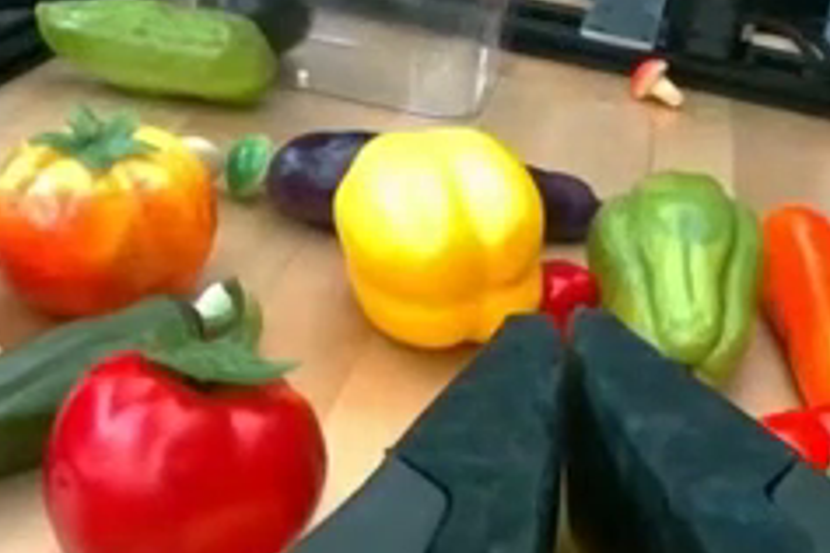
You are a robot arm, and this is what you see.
Would light from a torch held at the dark eggplant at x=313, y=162 have to travel right or left across the picture to reach the tomato at x=103, y=194?
left
If the dark eggplant were pushed straight toward the tomato at x=103, y=194, which way would it move from the camera's view, left or right?
left
